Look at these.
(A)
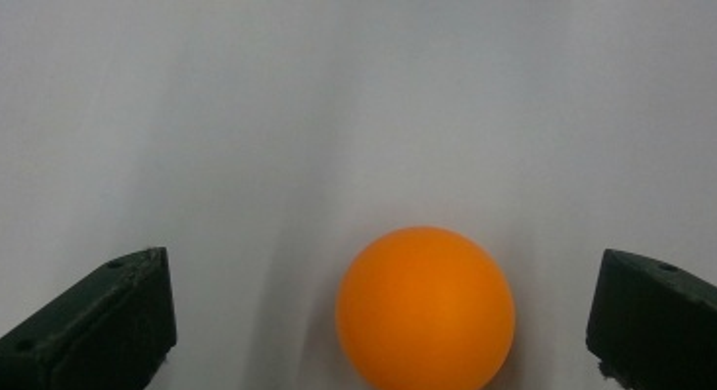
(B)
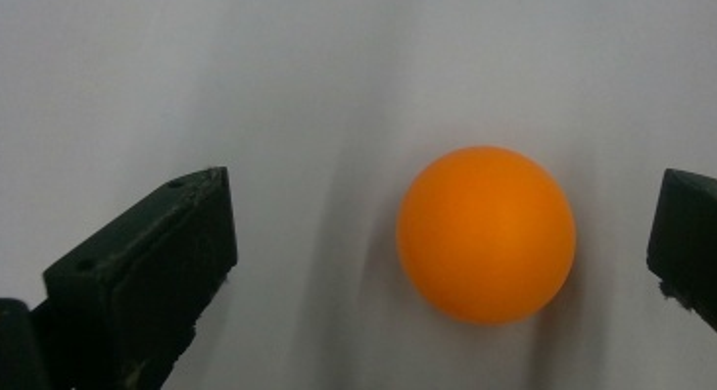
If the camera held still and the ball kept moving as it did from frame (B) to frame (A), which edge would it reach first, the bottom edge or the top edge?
The bottom edge.
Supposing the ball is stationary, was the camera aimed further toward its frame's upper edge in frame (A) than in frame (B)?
Yes.
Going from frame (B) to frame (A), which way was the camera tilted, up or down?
Up.
